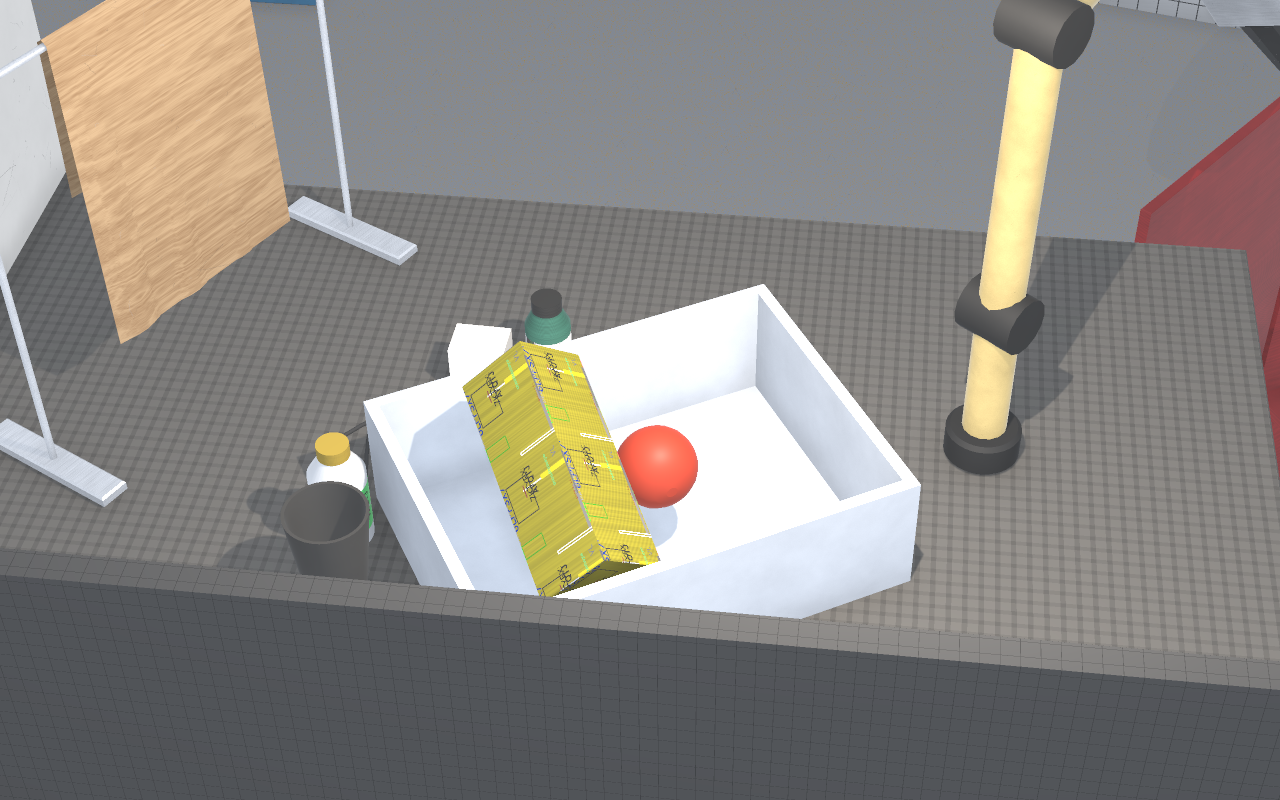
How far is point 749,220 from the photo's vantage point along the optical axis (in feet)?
7.26

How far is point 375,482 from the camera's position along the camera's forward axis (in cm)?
188.8

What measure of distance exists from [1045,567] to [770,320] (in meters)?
0.34

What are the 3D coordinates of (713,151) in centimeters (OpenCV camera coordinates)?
(13.8, -46.6, 382.7)

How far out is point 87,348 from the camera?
2.07 meters

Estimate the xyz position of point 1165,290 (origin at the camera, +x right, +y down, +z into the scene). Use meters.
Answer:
(0.545, -0.114, 2.117)

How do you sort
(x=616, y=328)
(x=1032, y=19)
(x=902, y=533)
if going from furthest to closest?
(x=616, y=328)
(x=902, y=533)
(x=1032, y=19)

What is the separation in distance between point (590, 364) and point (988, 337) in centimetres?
36.6

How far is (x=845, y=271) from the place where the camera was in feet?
7.04

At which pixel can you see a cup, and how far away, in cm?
(328, 522), 180.2 cm

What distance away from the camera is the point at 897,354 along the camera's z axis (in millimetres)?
2047

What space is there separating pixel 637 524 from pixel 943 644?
634mm

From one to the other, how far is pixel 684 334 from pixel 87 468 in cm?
57.7

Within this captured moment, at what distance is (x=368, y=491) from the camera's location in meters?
1.83

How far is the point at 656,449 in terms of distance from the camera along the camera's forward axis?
175.3 centimetres

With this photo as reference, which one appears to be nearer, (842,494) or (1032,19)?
(1032,19)

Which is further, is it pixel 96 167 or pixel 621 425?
pixel 621 425

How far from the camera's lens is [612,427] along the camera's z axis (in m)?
1.96
